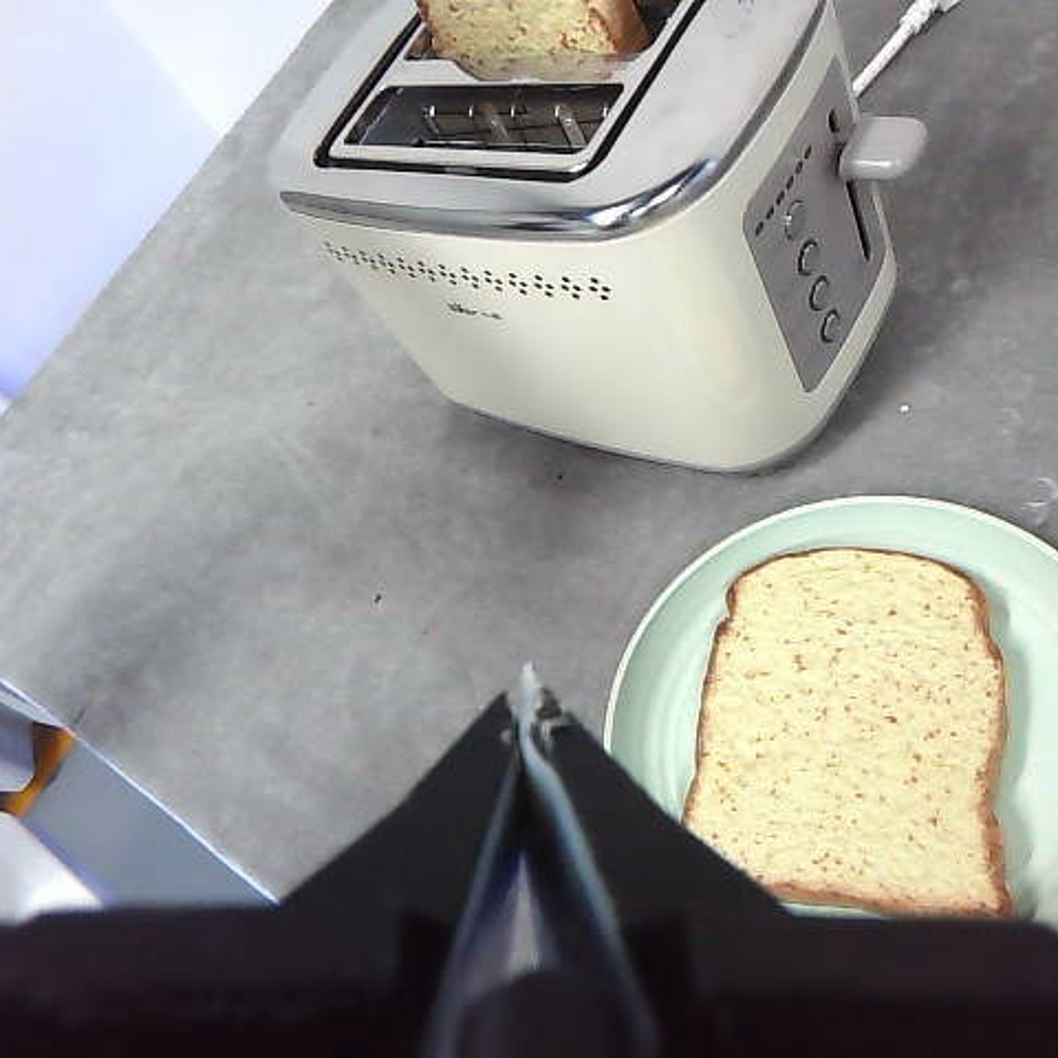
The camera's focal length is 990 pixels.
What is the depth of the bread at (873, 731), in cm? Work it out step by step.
Actual size ~ 11.1 cm
Opposite edges: (699, 731), (1003, 731)
Size in pixels = 1003 - 699 = 304 px
Depth = focal length * actual size / size in pixels = 990 * 11.1 / 304 = 36.1 cm
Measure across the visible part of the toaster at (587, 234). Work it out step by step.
Actual size ~ 26.2 cm
Opposite edges: (314, 234), (887, 234)
Size in pixels = 887 - 314 = 573 px
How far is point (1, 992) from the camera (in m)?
0.052
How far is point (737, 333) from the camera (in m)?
0.396
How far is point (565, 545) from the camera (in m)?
0.510
